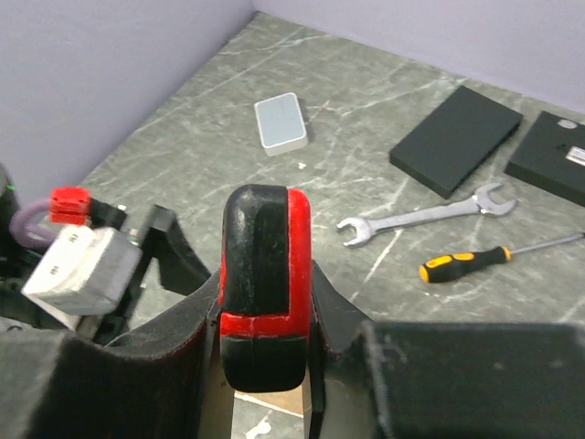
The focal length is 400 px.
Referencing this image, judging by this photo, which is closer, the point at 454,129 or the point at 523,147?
the point at 523,147

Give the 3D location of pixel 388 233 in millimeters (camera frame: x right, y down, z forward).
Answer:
(124, 18, 518)

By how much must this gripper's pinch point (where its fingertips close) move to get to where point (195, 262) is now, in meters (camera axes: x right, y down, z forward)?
(-0.073, 0.018, 0.176)

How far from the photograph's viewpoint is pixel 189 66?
78.4 cm

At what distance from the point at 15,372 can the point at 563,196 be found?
581mm

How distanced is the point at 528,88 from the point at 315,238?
38.1 centimetres

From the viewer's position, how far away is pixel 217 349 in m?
0.09

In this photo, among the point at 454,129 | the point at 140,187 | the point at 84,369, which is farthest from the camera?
the point at 140,187

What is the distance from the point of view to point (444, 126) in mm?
551

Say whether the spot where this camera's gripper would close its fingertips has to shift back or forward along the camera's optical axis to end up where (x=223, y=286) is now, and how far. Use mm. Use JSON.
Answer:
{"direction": "back", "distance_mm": 59}

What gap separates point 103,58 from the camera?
0.64 m

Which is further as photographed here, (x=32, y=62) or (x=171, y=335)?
(x=32, y=62)

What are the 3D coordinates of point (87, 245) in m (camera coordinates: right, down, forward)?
(-0.106, 0.013, 0.203)

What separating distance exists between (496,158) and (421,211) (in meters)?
0.13

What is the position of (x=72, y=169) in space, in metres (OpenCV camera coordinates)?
(-0.387, -0.088, 0.691)

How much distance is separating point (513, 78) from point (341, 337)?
0.63 meters

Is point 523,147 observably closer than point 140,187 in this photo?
Yes

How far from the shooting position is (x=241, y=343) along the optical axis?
0.290 ft

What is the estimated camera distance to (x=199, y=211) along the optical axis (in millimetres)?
601

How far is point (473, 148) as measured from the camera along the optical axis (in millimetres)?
524

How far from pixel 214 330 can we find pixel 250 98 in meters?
0.66

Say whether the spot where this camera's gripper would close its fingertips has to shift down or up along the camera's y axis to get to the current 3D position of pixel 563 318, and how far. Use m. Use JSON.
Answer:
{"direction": "down", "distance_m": 0.089}

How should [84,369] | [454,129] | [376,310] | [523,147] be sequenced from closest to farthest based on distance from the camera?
[84,369]
[376,310]
[523,147]
[454,129]

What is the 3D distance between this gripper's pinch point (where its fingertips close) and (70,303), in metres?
0.13

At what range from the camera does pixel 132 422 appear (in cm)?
5.3

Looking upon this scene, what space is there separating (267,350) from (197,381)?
1.8 centimetres

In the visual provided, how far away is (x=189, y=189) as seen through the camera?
626 mm
